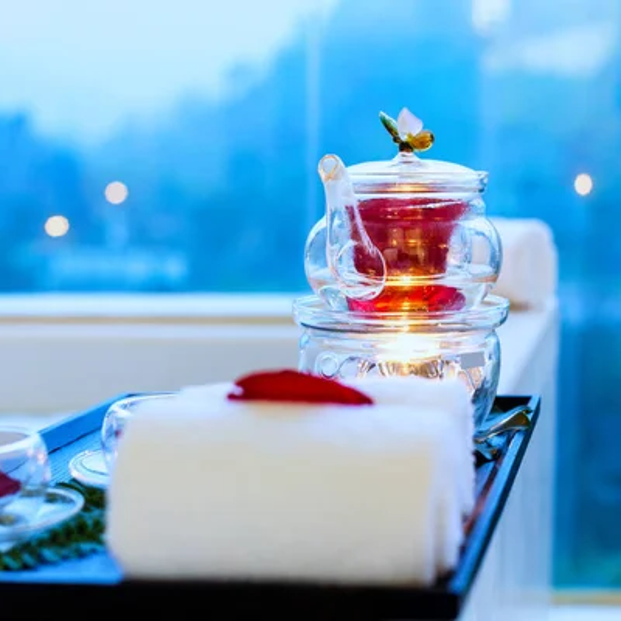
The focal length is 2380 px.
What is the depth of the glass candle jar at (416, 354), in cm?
121.1
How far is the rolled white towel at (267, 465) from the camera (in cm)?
92.0
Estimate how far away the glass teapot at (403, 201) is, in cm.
125.0
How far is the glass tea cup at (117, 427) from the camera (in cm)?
112.1
